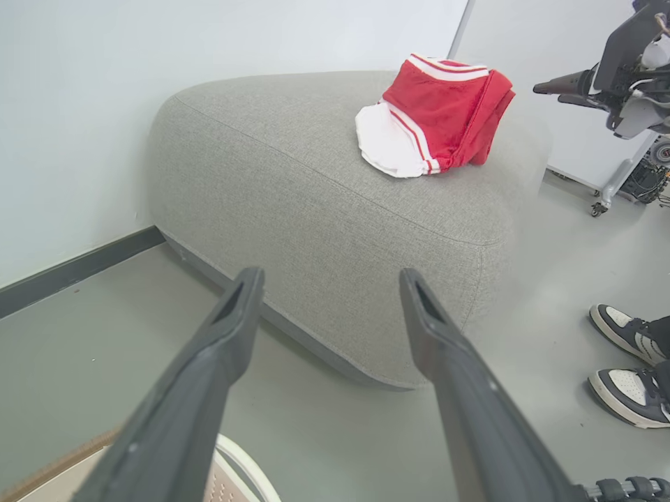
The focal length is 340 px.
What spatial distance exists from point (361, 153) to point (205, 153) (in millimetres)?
203

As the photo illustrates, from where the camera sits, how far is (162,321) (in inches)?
21.25

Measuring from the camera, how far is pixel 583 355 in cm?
73.9

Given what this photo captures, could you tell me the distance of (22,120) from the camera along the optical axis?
0.391 meters

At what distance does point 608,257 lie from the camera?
1185mm

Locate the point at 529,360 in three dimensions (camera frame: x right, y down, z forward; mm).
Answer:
(405, 227, 690)

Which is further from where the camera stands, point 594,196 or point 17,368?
point 594,196

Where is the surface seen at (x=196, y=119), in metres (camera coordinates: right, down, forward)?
(-0.186, -0.177, 0.451)

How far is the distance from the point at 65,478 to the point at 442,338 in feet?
1.115

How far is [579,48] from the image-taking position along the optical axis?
1290 millimetres

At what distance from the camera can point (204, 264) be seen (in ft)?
1.762

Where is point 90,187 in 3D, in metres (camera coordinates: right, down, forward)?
(-0.375, -0.099, 0.502)

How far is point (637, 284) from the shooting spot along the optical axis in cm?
107.5

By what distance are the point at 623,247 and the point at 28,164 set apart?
5.763 ft

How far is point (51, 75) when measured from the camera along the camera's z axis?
1.295 ft

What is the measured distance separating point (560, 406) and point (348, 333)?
0.485 meters

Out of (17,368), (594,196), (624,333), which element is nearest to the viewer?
(17,368)

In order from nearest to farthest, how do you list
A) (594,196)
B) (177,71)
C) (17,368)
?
1. (17,368)
2. (177,71)
3. (594,196)

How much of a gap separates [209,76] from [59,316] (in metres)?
0.467

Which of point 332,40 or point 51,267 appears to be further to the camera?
point 332,40

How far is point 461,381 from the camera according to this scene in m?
0.077

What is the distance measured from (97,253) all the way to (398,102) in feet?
1.779

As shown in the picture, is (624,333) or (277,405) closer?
(277,405)
